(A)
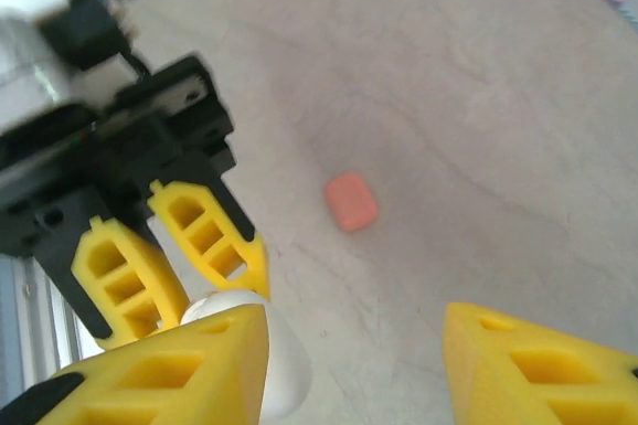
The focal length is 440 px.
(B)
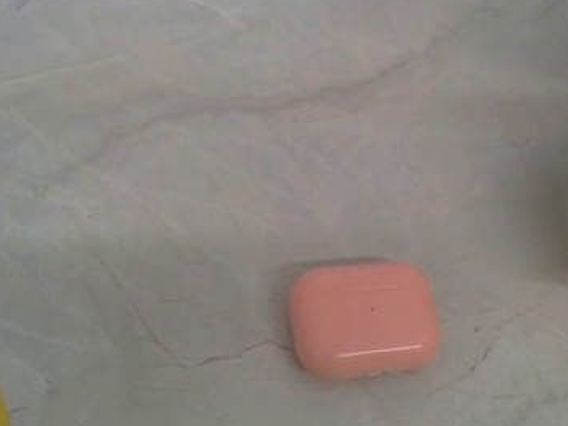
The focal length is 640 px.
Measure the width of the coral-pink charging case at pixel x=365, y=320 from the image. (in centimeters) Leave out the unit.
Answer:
5.9
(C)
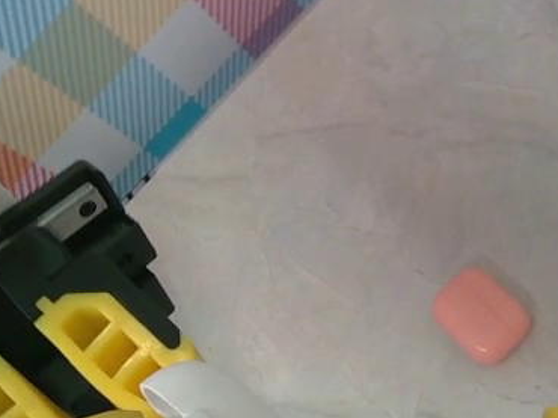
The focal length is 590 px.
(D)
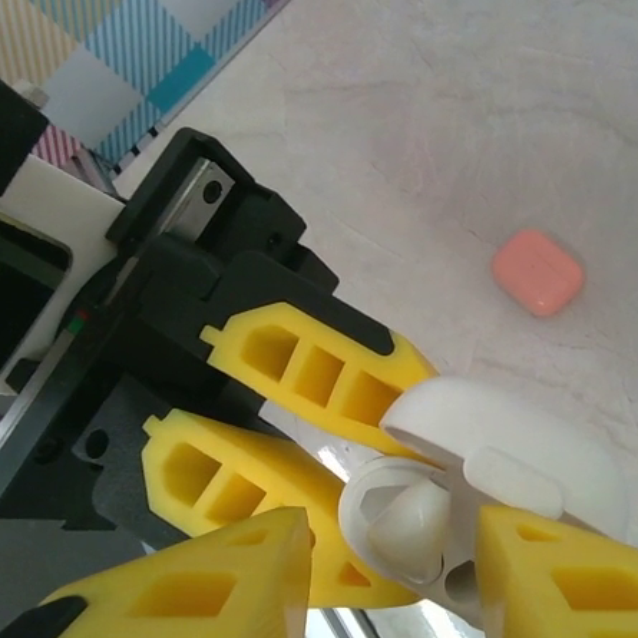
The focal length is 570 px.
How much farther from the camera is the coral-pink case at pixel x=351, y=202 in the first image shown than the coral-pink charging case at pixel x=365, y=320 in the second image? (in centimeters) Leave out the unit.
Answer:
19.9
